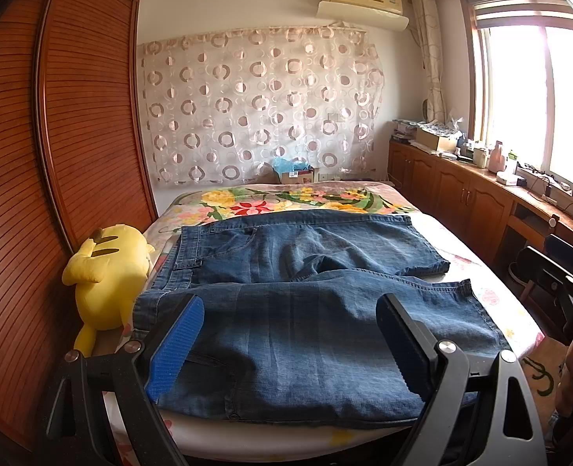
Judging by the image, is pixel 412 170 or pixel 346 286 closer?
pixel 346 286

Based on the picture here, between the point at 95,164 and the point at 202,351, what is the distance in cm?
89.9

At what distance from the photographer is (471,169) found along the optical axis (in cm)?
125.1

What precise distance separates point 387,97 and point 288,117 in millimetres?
1000

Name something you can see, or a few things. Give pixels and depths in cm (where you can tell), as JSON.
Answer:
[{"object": "slatted wooden wardrobe", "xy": [87, 136]}, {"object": "bed", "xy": [373, 201], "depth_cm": 134.4}, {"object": "circle-patterned curtain", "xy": [259, 104], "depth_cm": 187.4}, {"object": "sunny window", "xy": [561, 100]}]

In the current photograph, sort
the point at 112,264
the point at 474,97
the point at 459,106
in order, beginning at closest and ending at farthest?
the point at 112,264 → the point at 474,97 → the point at 459,106

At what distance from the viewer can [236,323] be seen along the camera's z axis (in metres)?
0.264

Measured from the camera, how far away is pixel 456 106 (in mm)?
1509

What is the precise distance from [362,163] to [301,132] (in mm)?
655

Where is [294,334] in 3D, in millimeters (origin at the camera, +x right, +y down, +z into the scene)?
(9, 115, 258)

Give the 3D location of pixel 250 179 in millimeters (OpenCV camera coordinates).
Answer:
(-327, -491, 2167)

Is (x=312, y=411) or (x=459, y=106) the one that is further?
(x=459, y=106)

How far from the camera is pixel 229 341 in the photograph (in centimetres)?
24.7

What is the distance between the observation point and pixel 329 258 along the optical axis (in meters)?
0.355

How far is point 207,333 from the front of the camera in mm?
258

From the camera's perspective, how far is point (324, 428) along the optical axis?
182 millimetres

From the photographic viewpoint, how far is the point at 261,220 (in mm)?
537
